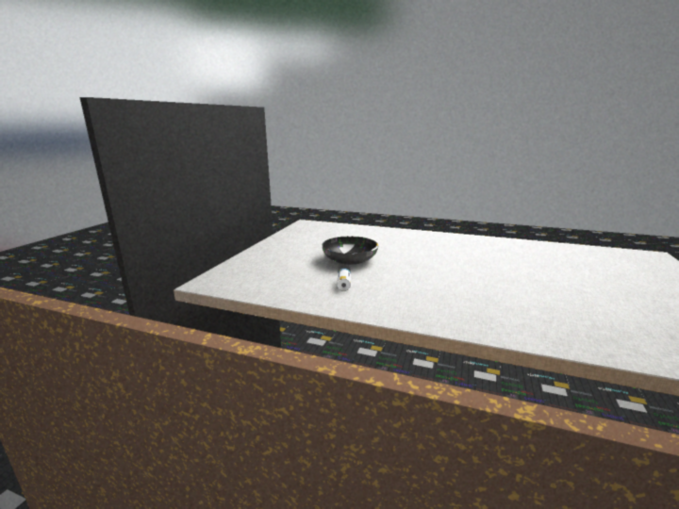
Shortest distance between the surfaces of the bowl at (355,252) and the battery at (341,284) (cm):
6.0
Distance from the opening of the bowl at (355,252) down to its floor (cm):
4.2
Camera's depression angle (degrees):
20
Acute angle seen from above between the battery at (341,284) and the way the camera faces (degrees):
2
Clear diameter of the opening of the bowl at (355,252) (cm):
15.1
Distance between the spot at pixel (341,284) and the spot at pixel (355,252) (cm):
24.9
